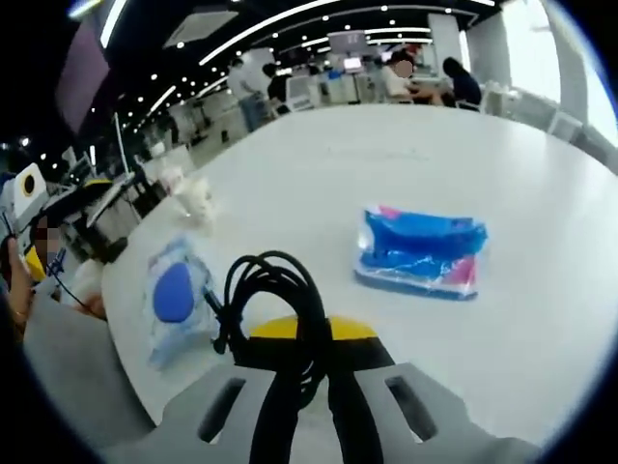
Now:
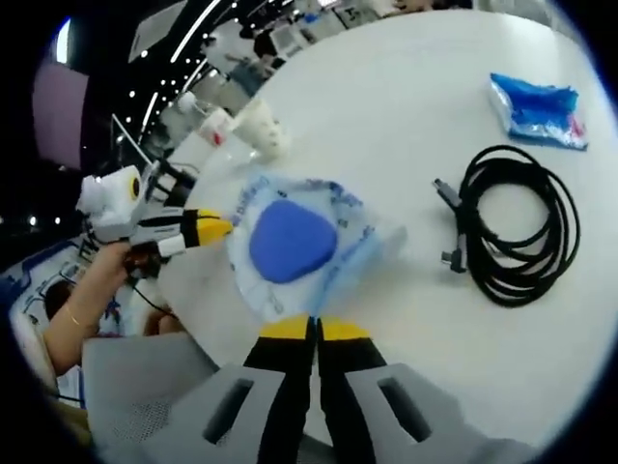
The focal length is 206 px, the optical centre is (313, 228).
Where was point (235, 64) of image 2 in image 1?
[247, 94]
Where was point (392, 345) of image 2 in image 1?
[194, 380]
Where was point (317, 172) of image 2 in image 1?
[212, 253]
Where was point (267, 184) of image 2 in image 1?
[183, 246]
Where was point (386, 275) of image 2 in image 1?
[207, 341]
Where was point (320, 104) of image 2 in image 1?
[253, 189]
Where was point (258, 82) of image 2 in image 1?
[258, 120]
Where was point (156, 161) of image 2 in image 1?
[132, 172]
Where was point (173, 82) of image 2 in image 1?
[192, 83]
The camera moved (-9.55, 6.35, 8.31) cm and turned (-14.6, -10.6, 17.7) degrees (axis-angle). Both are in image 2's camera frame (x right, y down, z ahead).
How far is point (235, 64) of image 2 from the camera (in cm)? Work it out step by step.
Same point in image 1: (247, 94)
Lens distortion: too large to triangulate
Depth by eye: about 225.5 cm
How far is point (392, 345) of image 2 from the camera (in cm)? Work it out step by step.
Same point in image 1: (194, 380)
Lens distortion: too large to triangulate
Depth by eye: about 11.1 cm
